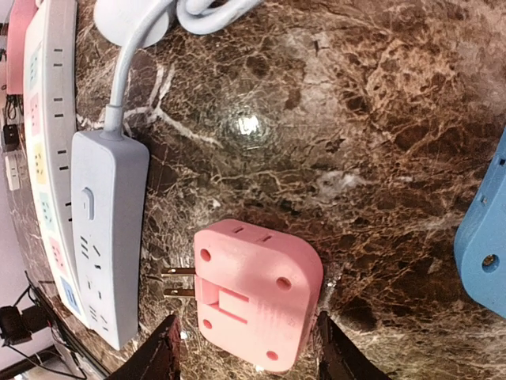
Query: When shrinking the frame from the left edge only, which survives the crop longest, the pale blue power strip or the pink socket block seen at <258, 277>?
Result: The pale blue power strip.
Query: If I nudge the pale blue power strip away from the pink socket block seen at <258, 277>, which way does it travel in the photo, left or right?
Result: Right.
